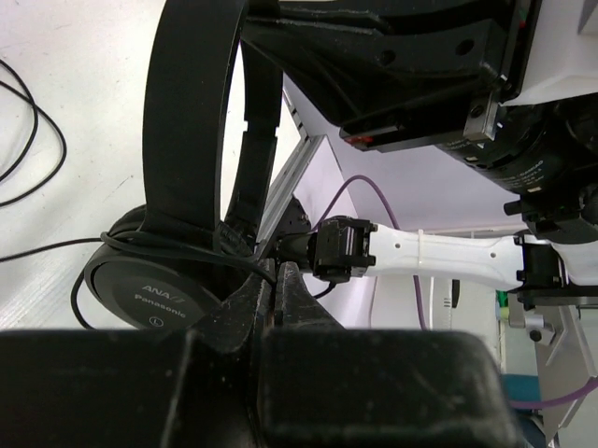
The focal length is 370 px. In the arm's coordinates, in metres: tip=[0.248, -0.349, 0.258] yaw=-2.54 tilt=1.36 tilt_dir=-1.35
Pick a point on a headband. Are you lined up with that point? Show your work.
Headband: at (196, 112)
Where the gripper would land, going straight down: (6, 289)
Offset right in the picture: about -0.051 m (measured parallel to the ground, though from here the point appears right of the landing spot)
Offset up in the picture: about 0.045 m
Picture right, in the arm's axes = (cos(yaw), sin(yaw)) = (cos(-2.54), sin(-2.54)) = (-0.824, -0.566)
Picture up, in the arm's axes = (-sin(yaw), cos(yaw)) = (0.566, -0.824)
Move = offset right * picture right + offset up * picture up = -0.051 * (-0.824, -0.566) + 0.045 * (0.566, -0.824) = (0.067, -0.008) m
Goal = tip + move = (0.248, -0.349) + (0.067, -0.008) = (0.315, -0.357) m
Distance to move = sqrt(0.067^2 + (-0.008)^2) = 0.067 m
Lined up (within 0.02 m)? 0.067 >= 0.02, so no
